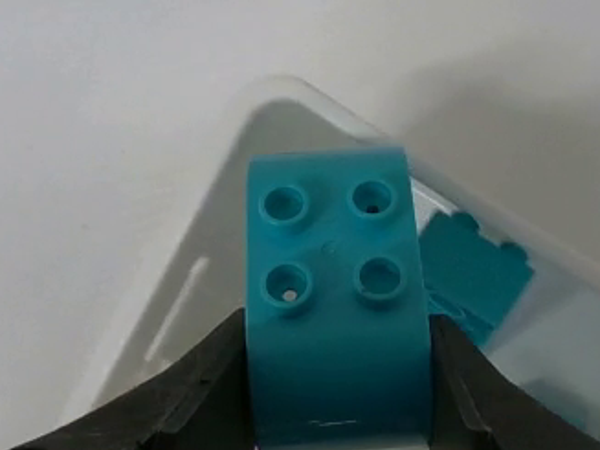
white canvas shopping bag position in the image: not found
